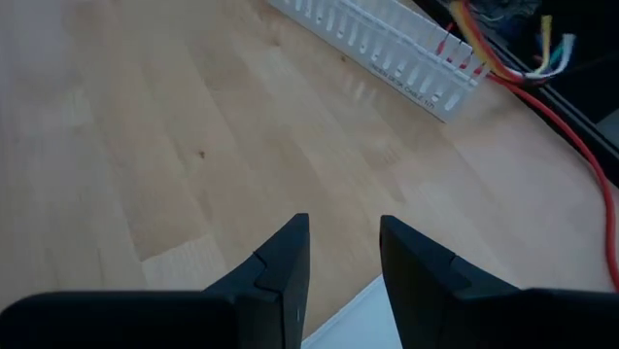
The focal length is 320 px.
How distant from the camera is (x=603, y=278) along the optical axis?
0.791 ft

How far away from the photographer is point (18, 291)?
0.172 meters

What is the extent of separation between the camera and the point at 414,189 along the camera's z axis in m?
0.258

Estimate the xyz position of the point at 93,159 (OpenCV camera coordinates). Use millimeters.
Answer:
(-152, -10, 222)

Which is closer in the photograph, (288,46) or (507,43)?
(288,46)

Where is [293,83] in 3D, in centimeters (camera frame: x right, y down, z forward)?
(-1.5, -8.7, 30.2)

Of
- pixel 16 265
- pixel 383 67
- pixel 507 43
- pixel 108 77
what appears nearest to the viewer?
pixel 16 265

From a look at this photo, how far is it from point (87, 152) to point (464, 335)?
0.255 meters

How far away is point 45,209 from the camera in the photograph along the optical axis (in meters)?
0.198

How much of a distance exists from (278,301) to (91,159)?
8.74 inches

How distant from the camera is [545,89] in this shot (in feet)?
1.115

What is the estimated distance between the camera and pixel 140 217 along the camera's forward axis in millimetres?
206

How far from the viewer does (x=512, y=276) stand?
0.750ft

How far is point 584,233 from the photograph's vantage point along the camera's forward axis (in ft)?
0.860

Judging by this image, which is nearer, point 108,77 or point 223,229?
point 223,229

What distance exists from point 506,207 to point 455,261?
0.235 m

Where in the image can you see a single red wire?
(578,141)

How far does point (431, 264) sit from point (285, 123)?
21.9 cm
